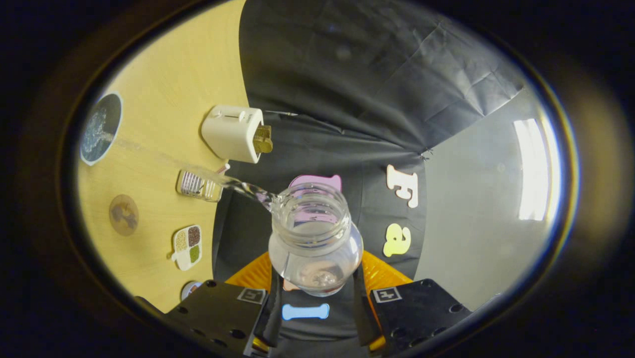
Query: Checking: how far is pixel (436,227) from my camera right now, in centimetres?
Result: Approximately 101.0 centimetres.
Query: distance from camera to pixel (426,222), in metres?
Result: About 0.990 metres.
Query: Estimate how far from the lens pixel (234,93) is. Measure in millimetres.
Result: Approximately 509 millimetres.
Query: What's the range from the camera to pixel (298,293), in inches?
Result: It's 24.4 inches away.
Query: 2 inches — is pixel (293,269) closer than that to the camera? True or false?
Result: False.
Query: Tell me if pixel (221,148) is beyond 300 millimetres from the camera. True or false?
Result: True.
